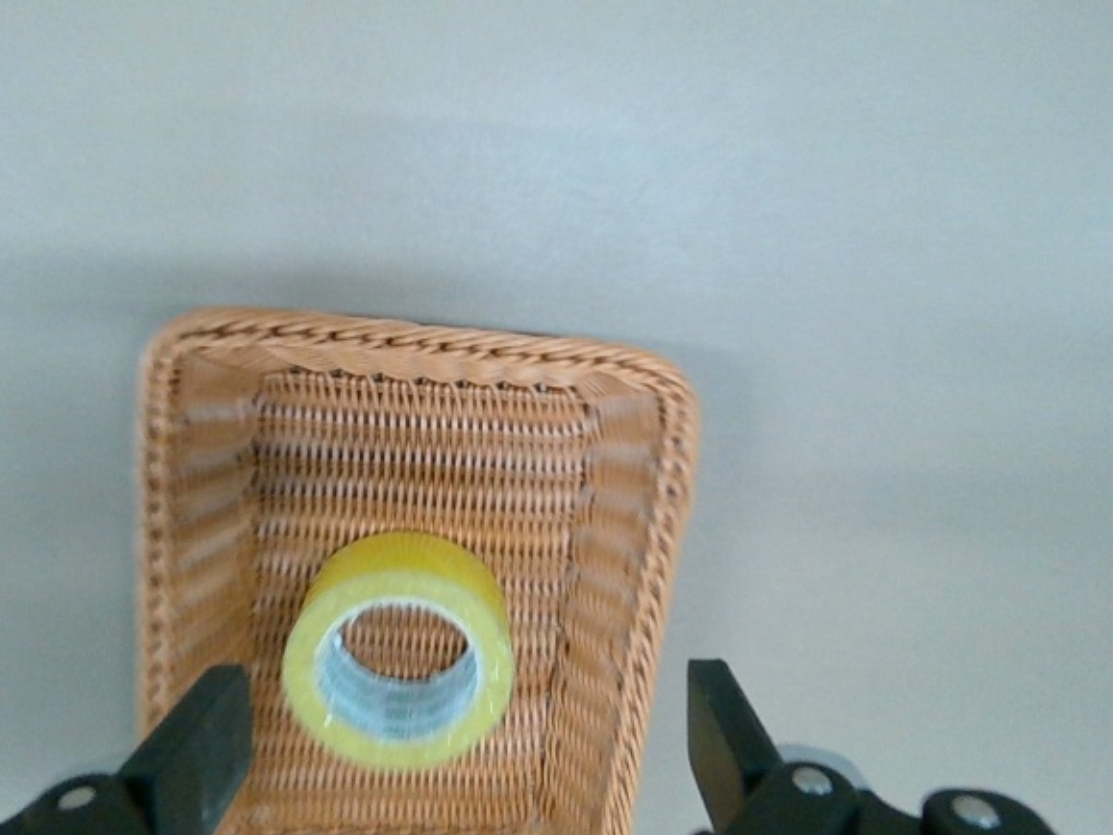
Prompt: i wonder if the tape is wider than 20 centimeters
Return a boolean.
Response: False

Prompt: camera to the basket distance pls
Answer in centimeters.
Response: Roughly 31.8 centimeters from the viewpoint.

